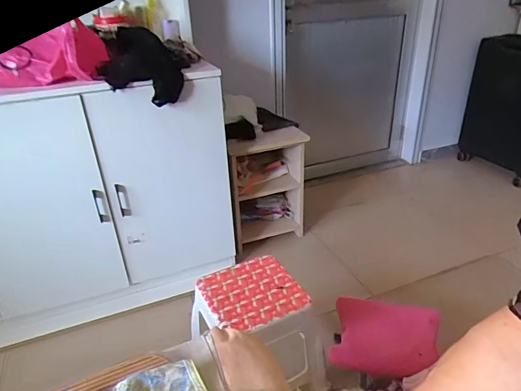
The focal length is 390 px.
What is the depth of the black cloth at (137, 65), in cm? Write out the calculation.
Endpoints: (101, 38), (183, 68)
Real size ≈ 27.8 cm
Size in the image = sqrt((183 - 101)^2 + (68 - 38)^2) = 87 px
Depth = focal length * real size / size in the image = 390 * 27.8 / 87 = 124.6 cm
